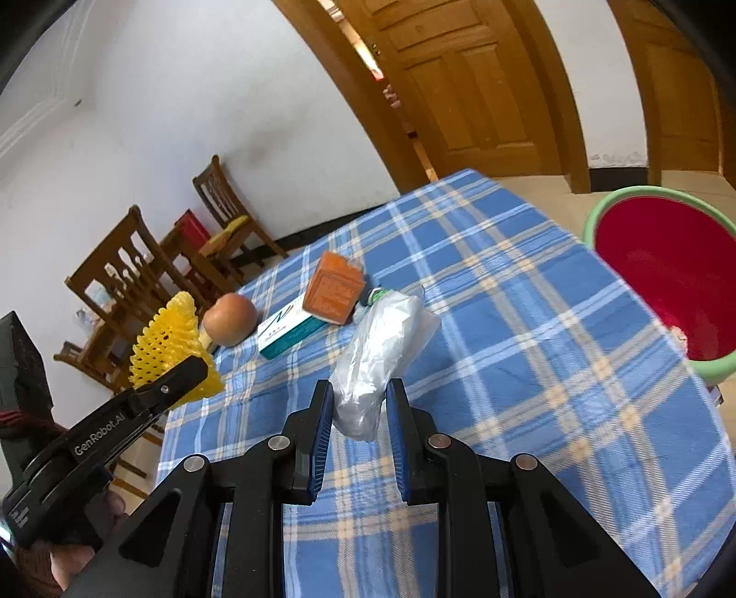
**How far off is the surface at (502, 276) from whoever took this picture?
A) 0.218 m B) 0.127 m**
A

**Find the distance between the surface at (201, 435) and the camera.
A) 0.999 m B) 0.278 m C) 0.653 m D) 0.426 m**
B

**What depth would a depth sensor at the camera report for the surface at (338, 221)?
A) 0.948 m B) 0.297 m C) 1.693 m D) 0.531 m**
C

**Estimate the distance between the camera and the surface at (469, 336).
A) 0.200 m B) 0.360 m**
A

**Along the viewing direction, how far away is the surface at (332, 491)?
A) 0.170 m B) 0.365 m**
A

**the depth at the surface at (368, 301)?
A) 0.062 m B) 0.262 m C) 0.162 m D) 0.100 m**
B

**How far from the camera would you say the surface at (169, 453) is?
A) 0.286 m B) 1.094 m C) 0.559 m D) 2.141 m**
A

